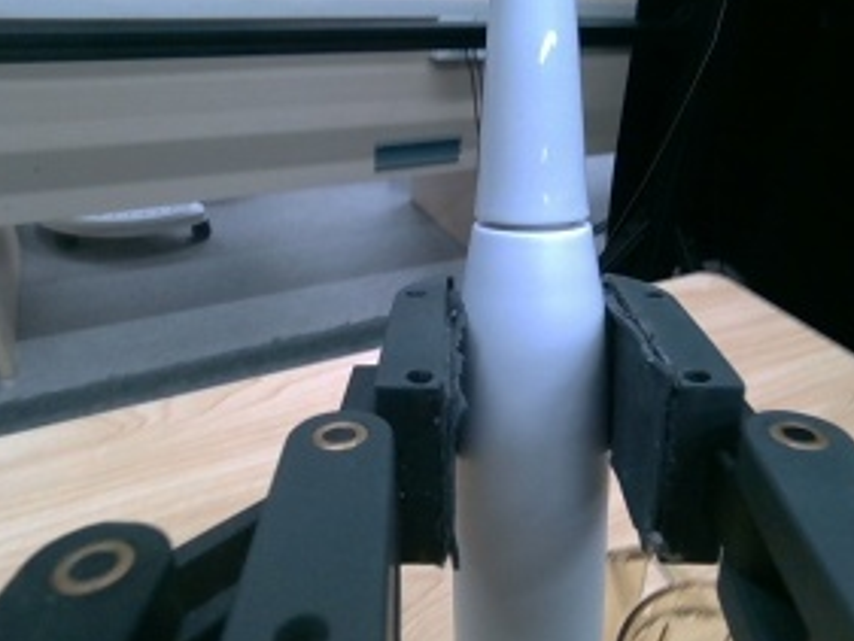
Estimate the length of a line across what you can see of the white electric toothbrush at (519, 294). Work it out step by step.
True span ≈ 2.0 cm
Opposite edges: (463, 294), (600, 294)
Span in the image = 600 - 463 = 137 px
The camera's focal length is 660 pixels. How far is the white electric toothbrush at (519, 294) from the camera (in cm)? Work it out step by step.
Distance = focal length · true span / span in the image = 660 · 2.0 / 137 = 9.6 cm
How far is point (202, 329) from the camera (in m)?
1.438
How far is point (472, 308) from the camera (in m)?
0.094
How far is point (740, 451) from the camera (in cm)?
7.2
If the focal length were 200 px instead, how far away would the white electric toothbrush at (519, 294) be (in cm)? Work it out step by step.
Distance = focal length · true span / span in the image = 200 · 2.0 / 137 = 2.9 cm
